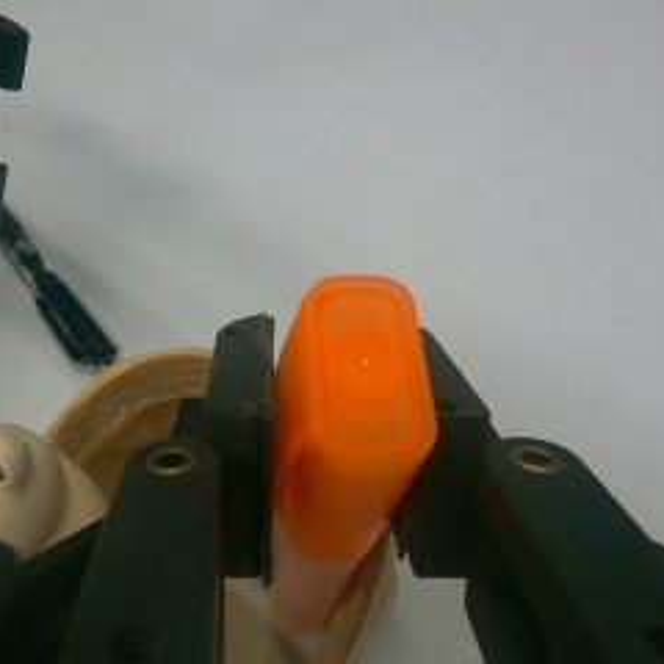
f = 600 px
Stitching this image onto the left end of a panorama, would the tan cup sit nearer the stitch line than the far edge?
no
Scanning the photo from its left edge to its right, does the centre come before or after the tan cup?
after
